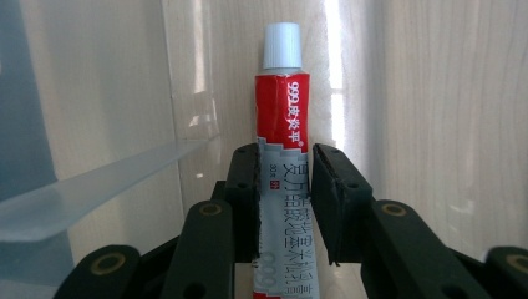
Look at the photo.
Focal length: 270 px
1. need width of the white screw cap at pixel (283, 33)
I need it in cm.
About 1.2cm
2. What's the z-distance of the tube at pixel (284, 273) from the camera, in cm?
About 9.8cm
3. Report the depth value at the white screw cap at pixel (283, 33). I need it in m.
About 0.089m
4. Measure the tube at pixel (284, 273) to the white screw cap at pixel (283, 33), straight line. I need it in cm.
About 8.4cm
